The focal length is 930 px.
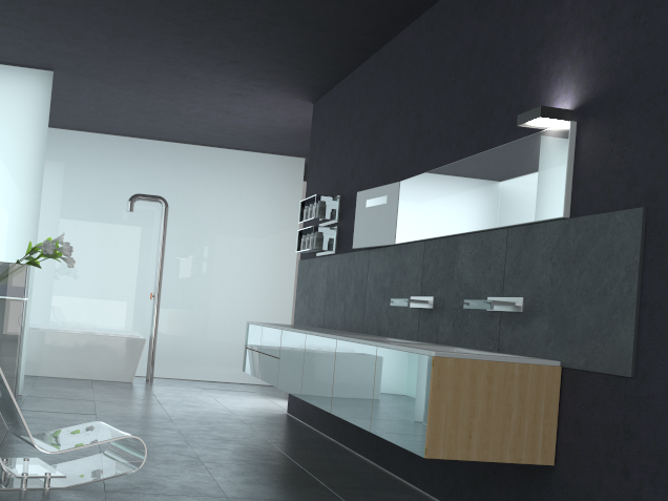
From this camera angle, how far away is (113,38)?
9.20m

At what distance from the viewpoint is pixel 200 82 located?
10.8 m

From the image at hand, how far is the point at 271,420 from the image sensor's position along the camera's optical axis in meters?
10.3

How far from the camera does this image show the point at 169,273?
14.7 m

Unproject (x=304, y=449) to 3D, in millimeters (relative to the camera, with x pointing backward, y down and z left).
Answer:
(-8383, 1797, 272)

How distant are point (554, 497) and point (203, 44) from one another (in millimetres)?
5903

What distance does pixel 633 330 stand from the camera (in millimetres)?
4462

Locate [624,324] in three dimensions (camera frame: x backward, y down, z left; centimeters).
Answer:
(-454, 35, -138)

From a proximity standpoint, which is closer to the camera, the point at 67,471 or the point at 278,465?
the point at 67,471

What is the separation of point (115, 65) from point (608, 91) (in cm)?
669

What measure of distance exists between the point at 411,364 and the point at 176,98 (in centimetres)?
739

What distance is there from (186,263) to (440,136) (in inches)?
327

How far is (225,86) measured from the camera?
1090cm

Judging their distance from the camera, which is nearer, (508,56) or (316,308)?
(508,56)

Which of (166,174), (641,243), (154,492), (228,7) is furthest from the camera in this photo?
(166,174)

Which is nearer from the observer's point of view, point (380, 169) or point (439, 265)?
point (439, 265)

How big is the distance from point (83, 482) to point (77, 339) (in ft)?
25.3

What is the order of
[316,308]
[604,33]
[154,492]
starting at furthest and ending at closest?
1. [316,308]
2. [154,492]
3. [604,33]

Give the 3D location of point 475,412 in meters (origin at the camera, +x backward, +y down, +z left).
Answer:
(-4.93, 0.85, -0.74)

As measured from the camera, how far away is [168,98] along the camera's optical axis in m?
11.7

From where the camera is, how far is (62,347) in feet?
42.9

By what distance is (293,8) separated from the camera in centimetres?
796

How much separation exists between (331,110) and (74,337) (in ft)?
17.4
